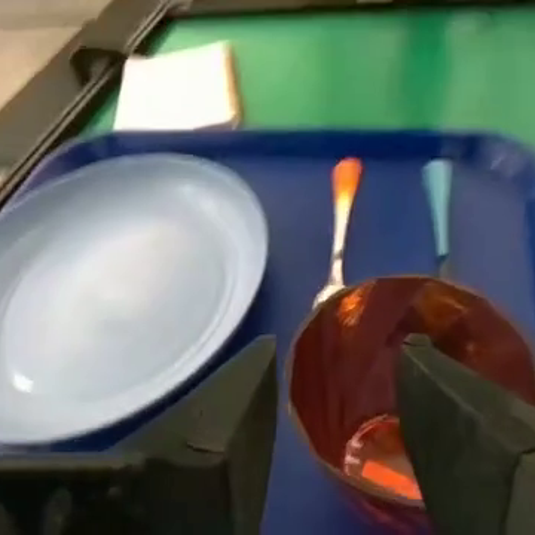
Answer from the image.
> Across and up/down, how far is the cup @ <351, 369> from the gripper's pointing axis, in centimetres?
Go 1.9 centimetres to the right and 7.1 centimetres down.
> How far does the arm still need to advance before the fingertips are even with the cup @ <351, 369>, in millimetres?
Something like 111 millimetres.
